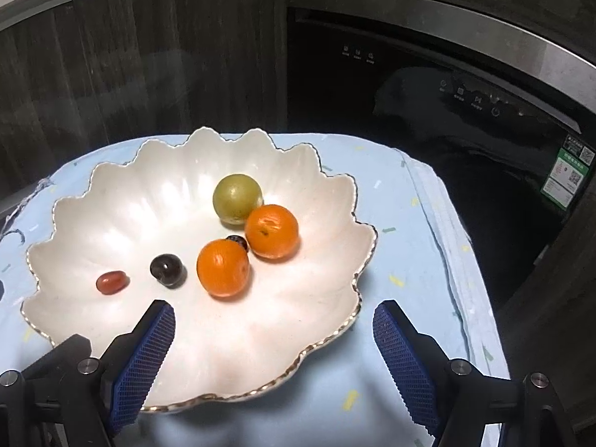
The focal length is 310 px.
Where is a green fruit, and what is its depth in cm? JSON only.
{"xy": [237, 195], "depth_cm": 27.7}
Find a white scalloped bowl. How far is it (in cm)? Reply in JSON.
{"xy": [237, 348], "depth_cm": 21.0}
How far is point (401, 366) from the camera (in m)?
0.08
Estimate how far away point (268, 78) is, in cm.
65.8
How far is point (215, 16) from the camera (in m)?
0.50
